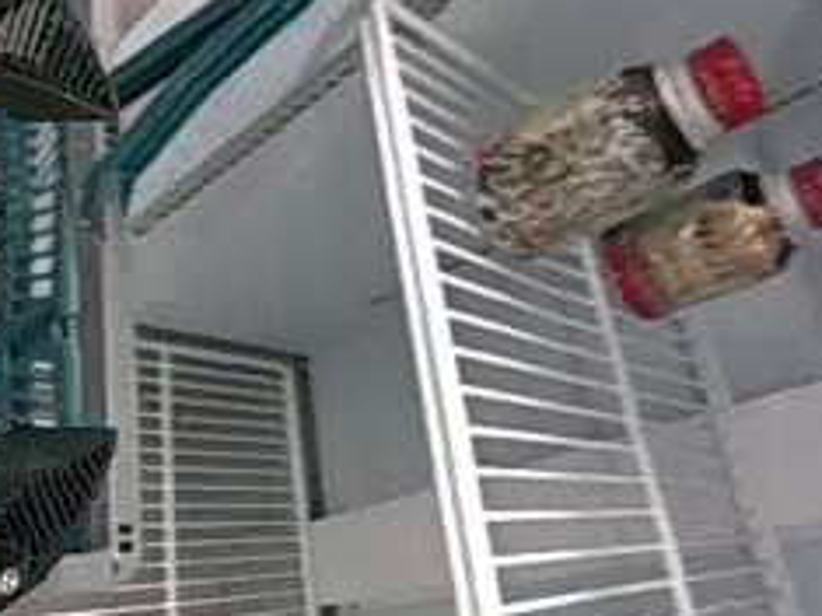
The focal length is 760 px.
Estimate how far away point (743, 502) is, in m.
0.517
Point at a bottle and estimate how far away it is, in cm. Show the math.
Position in the image: (599, 152)
Edges: (479, 215), (755, 78)
Size in the image = sqrt((755 - 479)^2 + (215 - 78)^2) = 308 px
True size ≈ 12.9 cm
Depth = focal length * true size / size in the image = 760 * 12.9 / 308 = 31.8 cm
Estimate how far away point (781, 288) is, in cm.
54.9
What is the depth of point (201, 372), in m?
0.795
